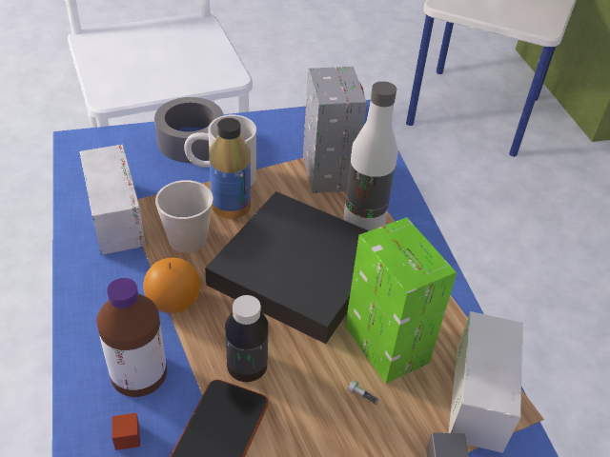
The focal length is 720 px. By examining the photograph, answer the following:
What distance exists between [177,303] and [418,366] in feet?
0.98

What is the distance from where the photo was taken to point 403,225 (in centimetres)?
79.6

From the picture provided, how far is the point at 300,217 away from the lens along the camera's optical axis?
985 millimetres

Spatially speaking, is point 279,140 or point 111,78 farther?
point 111,78

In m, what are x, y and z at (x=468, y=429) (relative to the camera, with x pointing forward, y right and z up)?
(0.773, 0.176, -0.217)

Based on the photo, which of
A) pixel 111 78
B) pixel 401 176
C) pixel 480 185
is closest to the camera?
pixel 401 176

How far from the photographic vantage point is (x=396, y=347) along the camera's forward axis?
2.613 feet

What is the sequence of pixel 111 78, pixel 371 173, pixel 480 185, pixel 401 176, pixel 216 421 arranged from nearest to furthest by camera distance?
pixel 216 421, pixel 371 173, pixel 401 176, pixel 111 78, pixel 480 185

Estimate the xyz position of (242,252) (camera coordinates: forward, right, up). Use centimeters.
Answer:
(93.3, -8.1, -3.2)

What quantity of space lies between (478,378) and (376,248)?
0.18 metres

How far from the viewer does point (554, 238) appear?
2.22 meters

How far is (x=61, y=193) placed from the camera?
3.435ft

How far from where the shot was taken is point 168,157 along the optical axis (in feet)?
3.66

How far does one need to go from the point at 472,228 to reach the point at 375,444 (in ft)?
5.03

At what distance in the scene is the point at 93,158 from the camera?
3.253 feet

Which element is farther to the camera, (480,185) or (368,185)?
(480,185)

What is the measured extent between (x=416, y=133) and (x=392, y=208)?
1.56m

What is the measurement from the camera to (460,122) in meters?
2.63

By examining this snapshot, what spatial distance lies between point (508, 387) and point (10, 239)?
5.670 ft

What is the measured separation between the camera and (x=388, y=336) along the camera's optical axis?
797 mm

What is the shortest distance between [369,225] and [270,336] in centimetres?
22.0

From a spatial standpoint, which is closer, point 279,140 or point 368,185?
point 368,185

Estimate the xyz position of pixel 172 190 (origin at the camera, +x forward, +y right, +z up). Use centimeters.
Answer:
(96.5, -17.7, 5.1)
